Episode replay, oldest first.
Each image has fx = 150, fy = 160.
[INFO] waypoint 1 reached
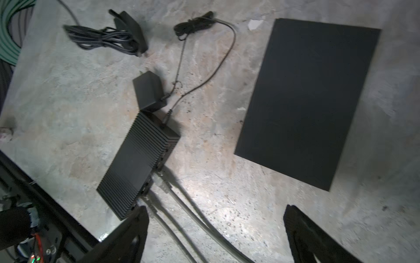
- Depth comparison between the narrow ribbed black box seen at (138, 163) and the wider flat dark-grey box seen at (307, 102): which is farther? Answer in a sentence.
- That's the narrow ribbed black box.
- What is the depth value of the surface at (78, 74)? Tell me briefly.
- Roughly 305 mm.
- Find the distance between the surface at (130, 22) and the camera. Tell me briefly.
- Somewhere near 239 mm.
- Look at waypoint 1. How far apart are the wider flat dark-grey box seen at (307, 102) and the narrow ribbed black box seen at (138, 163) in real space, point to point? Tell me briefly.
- Roughly 230 mm.
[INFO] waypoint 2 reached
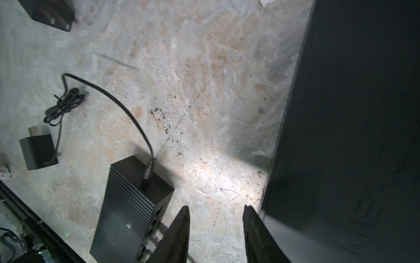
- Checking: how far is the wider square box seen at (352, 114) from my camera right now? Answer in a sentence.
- The camera is 79 mm from the wider square box seen at (352, 114).
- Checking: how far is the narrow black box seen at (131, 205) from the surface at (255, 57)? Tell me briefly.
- About 176 mm.
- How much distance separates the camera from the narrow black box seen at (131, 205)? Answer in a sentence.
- The camera is 152 mm from the narrow black box seen at (131, 205).
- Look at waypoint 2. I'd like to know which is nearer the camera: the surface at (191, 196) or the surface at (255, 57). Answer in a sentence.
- The surface at (255, 57) is in front.
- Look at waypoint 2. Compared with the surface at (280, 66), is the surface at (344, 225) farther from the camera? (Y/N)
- N
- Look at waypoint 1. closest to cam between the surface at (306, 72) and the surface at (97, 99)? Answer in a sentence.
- It's the surface at (306, 72).
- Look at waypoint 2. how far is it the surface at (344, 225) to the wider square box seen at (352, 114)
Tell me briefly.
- roughly 59 mm
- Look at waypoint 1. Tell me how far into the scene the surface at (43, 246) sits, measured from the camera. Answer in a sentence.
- The surface at (43, 246) sits about 275 mm away.
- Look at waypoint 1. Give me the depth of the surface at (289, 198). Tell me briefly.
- 180 mm from the camera.
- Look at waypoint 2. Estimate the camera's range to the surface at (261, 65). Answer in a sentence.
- Its depth is about 115 mm.
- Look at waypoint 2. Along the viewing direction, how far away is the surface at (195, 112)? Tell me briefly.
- About 141 mm from the camera.
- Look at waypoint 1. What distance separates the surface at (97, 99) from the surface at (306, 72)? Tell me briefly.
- Around 350 mm, point to point.
